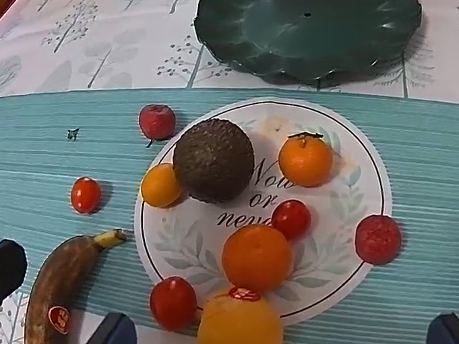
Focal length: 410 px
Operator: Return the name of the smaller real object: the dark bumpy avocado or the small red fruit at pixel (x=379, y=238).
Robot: The small red fruit.
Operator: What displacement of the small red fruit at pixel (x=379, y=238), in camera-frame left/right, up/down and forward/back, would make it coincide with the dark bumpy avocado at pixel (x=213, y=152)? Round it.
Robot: Left by 11 cm, up by 6 cm, forward by 2 cm.
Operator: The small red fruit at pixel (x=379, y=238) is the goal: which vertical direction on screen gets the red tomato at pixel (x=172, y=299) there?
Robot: Up.
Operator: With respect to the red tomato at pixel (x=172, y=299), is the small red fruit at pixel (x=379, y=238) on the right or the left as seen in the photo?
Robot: Right.
